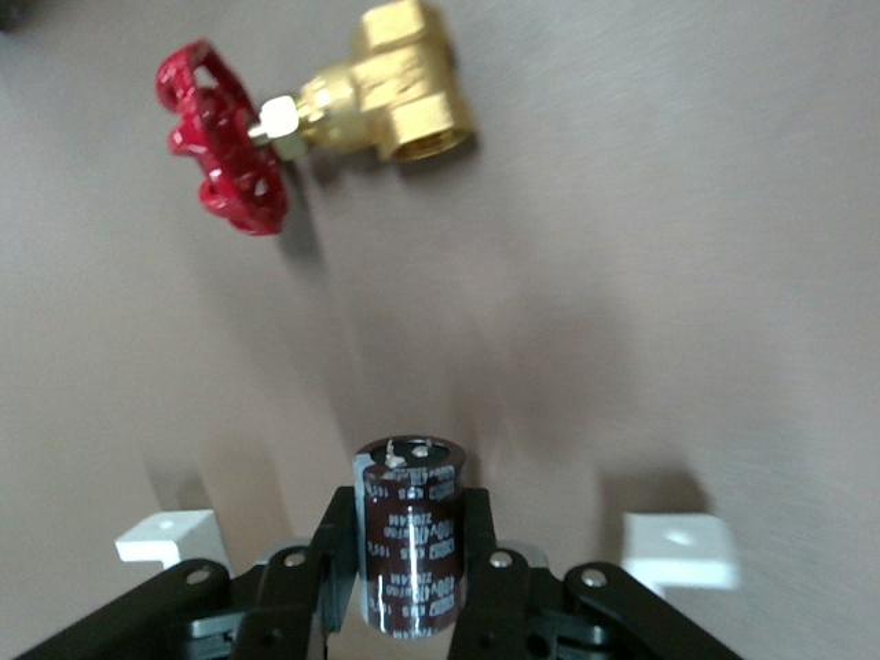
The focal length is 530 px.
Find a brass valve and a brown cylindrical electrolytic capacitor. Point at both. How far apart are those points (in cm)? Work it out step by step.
Brass valve: at (392, 99), depth ≈ 13.4 cm
Brown cylindrical electrolytic capacitor: at (407, 484), depth ≈ 13.2 cm
Gap in the image plane ≈ 9.7 cm
Depth gap = 13.4 - 13.2 = 0.2 cm
Distance = √(gap in the image plane² + depth gap²) = √(9.7² + 0.2²) = 9.7 cm
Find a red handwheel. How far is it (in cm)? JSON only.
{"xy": [242, 186], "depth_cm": 13.7}
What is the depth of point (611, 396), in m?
0.157
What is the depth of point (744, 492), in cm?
15.1
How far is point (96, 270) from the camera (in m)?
0.200
